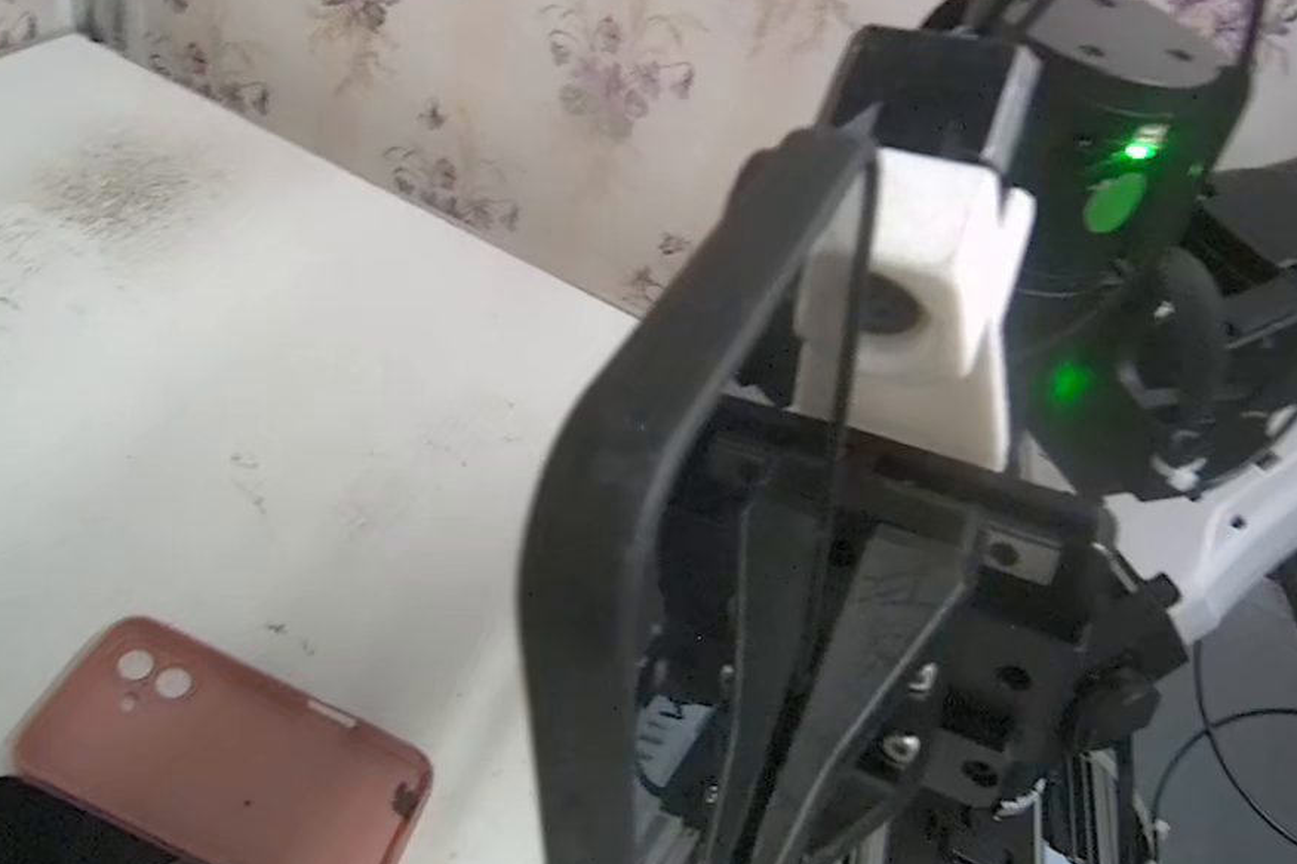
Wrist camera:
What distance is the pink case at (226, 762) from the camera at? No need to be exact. About 0.41 m
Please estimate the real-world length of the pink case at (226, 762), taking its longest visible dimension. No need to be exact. About 0.16 m
